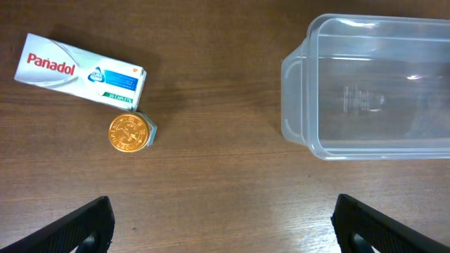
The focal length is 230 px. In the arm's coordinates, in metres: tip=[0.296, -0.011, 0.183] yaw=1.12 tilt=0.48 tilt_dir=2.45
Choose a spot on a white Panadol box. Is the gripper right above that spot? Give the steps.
White Panadol box: pixel (60, 67)
Spot straight below the gripper: (205, 155)
Offset right in the picture ~ -0.156 m
Offset up in the picture ~ 0.095 m
Picture right, in the arm's axes = (cos(yaw), sin(yaw)) = (cos(1.12), sin(1.12)) = (0.436, 0.900)
Picture up, in the arm's axes = (-sin(yaw), cos(yaw)) = (-0.900, 0.436)
Move = offset right * picture right + offset up * picture up = -0.156 * (0.436, 0.900) + 0.095 * (-0.900, 0.436) = (-0.154, -0.099) m
Target = tip + move = (0.296, -0.011) + (-0.154, -0.099) = (0.142, -0.110) m
Distance to move = sqrt((-0.154)**2 + (-0.099)**2) = 0.183 m
Lined up (within 0.02 m)? 0.183 >= 0.02, so no
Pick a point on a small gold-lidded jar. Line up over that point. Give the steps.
Small gold-lidded jar: pixel (131, 132)
Spot straight below the gripper: (205, 155)
Offset right in the picture ~ -0.076 m
Offset up in the picture ~ 0.028 m
Picture right, in the arm's axes = (cos(yaw), sin(yaw)) = (cos(1.12), sin(1.12)) = (0.436, 0.900)
Picture up, in the arm's axes = (-sin(yaw), cos(yaw)) = (-0.900, 0.436)
Move = offset right * picture right + offset up * picture up = -0.076 * (0.436, 0.900) + 0.028 * (-0.900, 0.436) = (-0.058, -0.056) m
Target = tip + move = (0.296, -0.011) + (-0.058, -0.056) = (0.238, -0.067) m
Distance to move = sqrt((-0.058)**2 + (-0.056)**2) = 0.081 m
Lined up already (within 0.02 m)? 0.081 >= 0.02, so no
